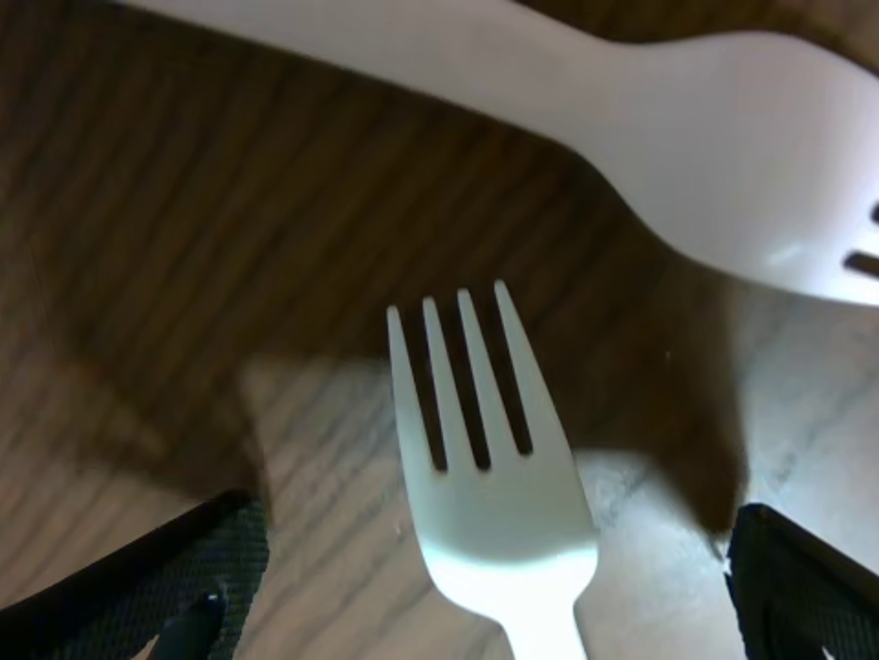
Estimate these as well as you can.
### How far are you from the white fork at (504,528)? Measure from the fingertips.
~0.006 metres.

